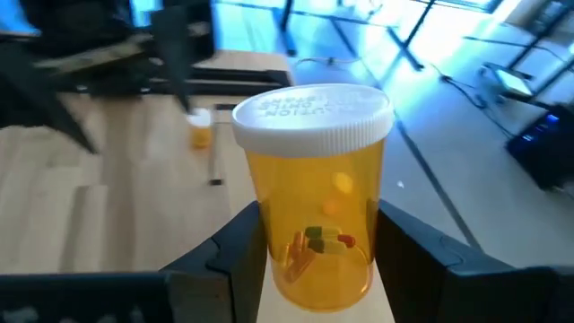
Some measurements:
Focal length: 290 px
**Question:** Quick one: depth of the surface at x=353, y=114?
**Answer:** 2.9 in

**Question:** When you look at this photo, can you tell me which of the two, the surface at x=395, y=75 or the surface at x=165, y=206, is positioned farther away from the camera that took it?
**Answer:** the surface at x=395, y=75

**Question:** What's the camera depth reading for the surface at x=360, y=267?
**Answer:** 3.8 in

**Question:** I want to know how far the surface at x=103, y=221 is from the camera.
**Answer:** 16.8 in

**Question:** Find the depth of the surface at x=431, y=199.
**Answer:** 72.3 in

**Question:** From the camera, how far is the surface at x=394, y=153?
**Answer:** 79.1 in

